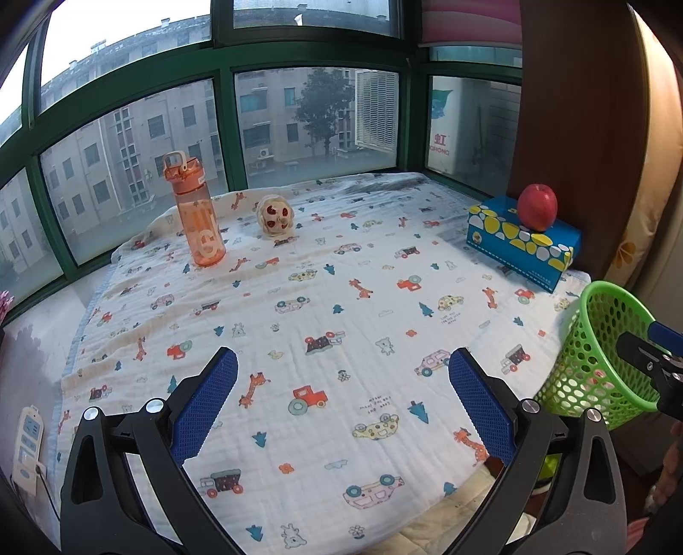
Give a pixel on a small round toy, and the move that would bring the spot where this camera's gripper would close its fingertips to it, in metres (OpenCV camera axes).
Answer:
[276, 216], offset (-0.138, -0.159, 0.395)

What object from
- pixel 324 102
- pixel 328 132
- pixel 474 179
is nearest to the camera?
pixel 324 102

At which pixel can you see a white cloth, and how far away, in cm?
(325, 299), 40.1 cm

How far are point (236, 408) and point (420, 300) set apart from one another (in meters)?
0.297

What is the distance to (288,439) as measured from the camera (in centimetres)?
22.9

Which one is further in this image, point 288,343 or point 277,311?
point 277,311

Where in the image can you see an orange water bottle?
(197, 214)

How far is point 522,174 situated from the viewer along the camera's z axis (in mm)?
470

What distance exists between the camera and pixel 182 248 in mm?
544

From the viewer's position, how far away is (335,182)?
2.587 feet

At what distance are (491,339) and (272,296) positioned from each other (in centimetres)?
33.3

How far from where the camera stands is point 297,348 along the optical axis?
327mm

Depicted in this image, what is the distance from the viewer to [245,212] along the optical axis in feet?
2.203

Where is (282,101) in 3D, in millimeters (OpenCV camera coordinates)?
(-170, -484, 602)

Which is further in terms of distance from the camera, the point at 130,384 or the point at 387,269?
the point at 387,269

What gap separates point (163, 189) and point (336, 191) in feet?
1.661

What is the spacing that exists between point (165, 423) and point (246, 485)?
0.205 m

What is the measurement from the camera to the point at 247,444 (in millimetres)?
221

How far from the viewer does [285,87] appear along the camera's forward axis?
1.902 feet

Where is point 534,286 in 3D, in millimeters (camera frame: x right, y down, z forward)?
(344, 19, 385)
